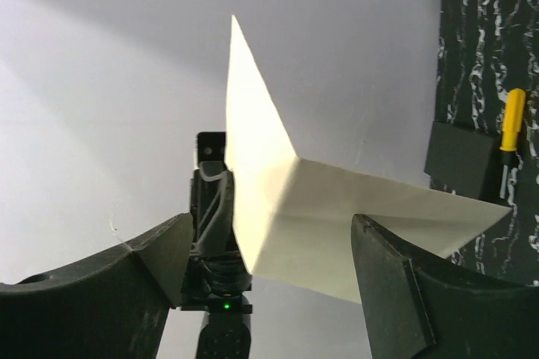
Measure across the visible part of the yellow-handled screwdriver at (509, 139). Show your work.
True span ≈ 15.0 cm
Opposite edges: (503, 198), (516, 88)
Apparent span = √((516 − 503)² + (198 − 88)²) = 111 px
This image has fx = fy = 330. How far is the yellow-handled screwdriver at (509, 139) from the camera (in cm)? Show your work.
Distance from the camera = focal length × true span / apparent span = 330 × 15.0 / 111 = 44.6 cm
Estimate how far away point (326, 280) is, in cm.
20.1
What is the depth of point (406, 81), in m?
0.669
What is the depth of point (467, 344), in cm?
5.9
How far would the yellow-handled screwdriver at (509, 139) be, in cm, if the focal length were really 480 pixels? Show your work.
Distance from the camera = focal length × true span / apparent span = 480 × 15.0 / 111 = 64.9 cm
